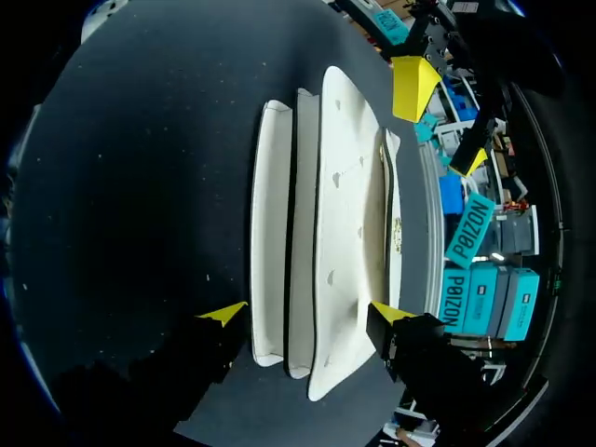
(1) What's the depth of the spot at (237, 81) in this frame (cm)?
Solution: 11.4
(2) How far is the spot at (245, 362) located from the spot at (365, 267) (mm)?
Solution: 106
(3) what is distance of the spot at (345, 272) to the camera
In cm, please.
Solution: 9.9
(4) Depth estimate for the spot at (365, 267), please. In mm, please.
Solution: 116
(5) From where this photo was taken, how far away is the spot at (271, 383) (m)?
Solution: 0.124
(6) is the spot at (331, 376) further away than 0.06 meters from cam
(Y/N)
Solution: Y
